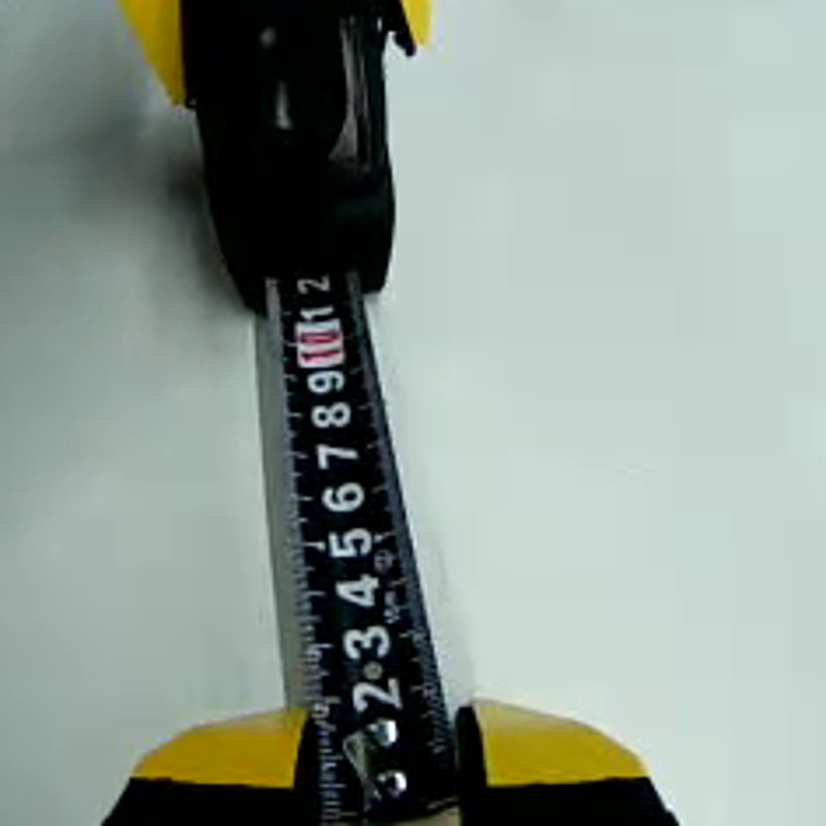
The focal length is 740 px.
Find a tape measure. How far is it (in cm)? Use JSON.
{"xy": [376, 694], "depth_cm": 11.3}
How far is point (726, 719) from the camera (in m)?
0.12
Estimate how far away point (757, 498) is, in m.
0.15
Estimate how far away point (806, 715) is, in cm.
11.8
